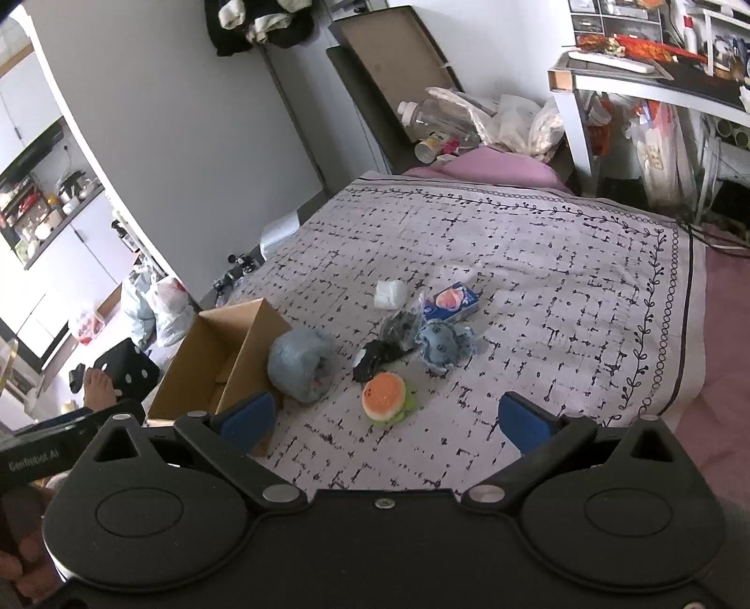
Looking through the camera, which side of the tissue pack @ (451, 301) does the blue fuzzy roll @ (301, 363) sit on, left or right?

left

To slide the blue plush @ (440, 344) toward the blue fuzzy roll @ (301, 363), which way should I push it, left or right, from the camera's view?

left

